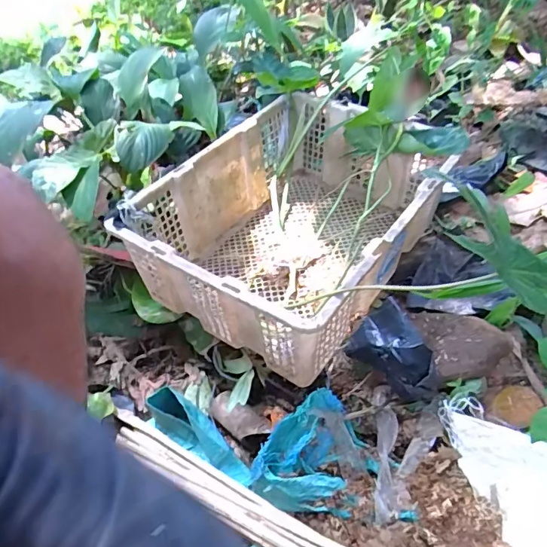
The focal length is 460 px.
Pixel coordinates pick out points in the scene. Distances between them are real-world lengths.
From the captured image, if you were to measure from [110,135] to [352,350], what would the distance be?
0.596 meters

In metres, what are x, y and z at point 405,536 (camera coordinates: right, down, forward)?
(0.153, 0.304, 0.532)

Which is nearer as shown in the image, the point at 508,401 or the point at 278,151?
the point at 508,401

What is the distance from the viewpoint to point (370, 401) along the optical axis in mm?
631

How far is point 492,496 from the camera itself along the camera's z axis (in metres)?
0.517

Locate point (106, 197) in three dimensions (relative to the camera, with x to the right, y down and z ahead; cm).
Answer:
(-33.1, -15.0, 91.6)

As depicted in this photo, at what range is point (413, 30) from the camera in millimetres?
1054

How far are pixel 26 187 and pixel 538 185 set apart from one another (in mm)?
882

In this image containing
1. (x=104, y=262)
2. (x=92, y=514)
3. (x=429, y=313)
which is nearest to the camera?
(x=92, y=514)

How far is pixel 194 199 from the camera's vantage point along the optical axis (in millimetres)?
748

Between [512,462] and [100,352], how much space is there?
635mm

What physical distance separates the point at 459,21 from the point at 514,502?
4.573 feet

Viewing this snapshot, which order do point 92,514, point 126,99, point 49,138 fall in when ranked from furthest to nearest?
point 49,138
point 126,99
point 92,514

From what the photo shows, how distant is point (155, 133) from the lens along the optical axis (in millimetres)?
817

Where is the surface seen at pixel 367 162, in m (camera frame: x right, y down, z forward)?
(0.176, -0.208, 0.863)

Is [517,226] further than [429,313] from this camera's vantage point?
Yes

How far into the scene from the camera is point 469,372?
59.2 centimetres

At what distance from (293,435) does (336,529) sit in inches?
4.72

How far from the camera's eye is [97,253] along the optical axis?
0.739 metres

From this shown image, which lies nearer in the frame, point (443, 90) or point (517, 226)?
point (517, 226)

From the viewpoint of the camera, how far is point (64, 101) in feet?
2.797

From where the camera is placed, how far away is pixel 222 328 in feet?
2.220

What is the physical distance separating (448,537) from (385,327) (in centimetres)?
24.4
